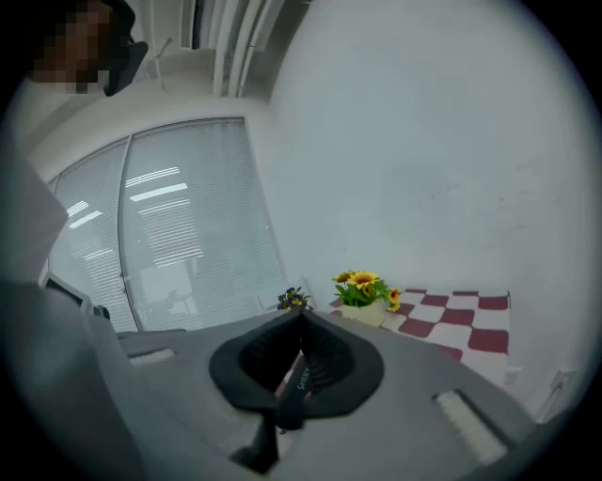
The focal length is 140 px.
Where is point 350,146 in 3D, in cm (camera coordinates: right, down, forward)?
(21.4, -41.6, 54.8)

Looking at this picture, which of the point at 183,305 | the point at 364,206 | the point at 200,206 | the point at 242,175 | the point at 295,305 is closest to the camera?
the point at 295,305

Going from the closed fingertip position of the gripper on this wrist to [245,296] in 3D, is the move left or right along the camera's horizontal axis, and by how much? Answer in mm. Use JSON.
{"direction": "left", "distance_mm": 365}

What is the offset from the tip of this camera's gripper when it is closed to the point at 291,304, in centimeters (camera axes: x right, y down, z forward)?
(-2.6, 14.3, 29.6)

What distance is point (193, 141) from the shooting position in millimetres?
824

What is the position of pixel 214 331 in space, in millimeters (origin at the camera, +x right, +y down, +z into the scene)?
(-49, 52, 65)

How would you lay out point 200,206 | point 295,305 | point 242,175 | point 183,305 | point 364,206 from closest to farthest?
1. point 295,305
2. point 364,206
3. point 183,305
4. point 200,206
5. point 242,175

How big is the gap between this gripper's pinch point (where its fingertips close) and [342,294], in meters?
0.331

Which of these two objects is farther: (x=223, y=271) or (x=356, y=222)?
(x=223, y=271)

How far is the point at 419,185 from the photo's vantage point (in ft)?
1.200

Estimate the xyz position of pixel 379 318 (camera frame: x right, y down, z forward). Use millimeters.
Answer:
(211, 215, 331)

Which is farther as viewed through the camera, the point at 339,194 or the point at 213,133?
the point at 213,133

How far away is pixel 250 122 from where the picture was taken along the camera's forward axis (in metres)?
1.039

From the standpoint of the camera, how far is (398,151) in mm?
388

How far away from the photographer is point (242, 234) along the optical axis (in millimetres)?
911

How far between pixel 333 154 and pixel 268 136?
81.5 cm

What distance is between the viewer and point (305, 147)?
2.694 ft

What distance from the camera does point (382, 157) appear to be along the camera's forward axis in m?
0.445

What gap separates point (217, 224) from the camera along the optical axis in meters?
0.849

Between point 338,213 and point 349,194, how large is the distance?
12.0cm

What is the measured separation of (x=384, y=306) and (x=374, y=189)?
42.8cm

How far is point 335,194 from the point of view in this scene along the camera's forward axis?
704 millimetres

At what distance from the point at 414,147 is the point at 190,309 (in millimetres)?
1328

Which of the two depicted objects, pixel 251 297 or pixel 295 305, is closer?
pixel 295 305

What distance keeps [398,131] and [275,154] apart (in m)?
1.040

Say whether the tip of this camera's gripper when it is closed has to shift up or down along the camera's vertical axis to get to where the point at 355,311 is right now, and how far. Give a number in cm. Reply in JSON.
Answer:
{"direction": "down", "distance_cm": 14.3}

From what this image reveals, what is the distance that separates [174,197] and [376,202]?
3.858ft
